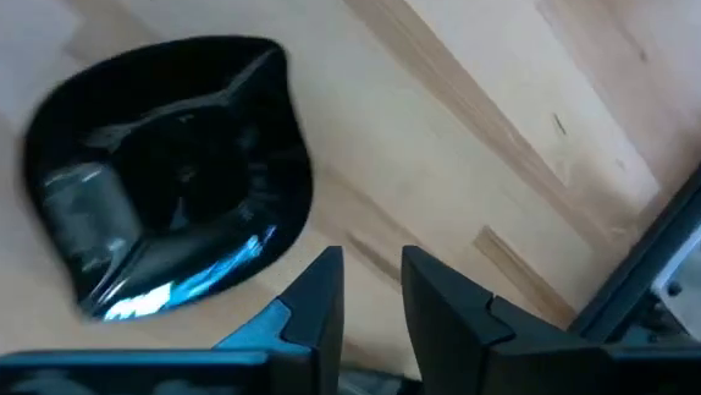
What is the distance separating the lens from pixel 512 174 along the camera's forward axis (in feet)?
0.645

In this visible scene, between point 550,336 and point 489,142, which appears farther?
point 489,142

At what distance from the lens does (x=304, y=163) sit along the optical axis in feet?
0.460

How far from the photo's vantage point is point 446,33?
0.170 m

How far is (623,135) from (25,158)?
260mm

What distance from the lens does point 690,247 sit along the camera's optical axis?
0.715ft

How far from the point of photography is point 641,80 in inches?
8.14

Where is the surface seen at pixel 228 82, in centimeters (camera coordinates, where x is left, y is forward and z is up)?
(4.0, 12.9, 3.7)

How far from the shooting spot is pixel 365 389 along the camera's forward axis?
18.7 cm

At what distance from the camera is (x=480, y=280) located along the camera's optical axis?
0.675 feet

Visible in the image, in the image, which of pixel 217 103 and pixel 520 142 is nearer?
pixel 217 103

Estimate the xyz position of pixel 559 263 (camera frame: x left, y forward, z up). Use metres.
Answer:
(-0.115, 0.219, -0.036)

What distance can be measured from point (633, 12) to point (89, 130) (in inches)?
9.50

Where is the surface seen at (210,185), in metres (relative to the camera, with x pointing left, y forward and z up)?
(0.048, 0.136, 0.004)

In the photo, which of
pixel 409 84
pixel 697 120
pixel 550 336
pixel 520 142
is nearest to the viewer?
pixel 550 336

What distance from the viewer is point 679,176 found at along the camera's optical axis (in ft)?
0.757

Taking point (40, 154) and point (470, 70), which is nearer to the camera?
point (40, 154)

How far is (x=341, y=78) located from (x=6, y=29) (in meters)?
0.114

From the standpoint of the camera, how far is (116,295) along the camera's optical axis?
0.425 feet

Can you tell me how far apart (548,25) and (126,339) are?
0.230 meters

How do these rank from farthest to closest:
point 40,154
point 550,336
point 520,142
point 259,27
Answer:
point 520,142
point 259,27
point 40,154
point 550,336

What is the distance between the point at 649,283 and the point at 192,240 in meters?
0.237

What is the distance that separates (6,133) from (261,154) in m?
0.087
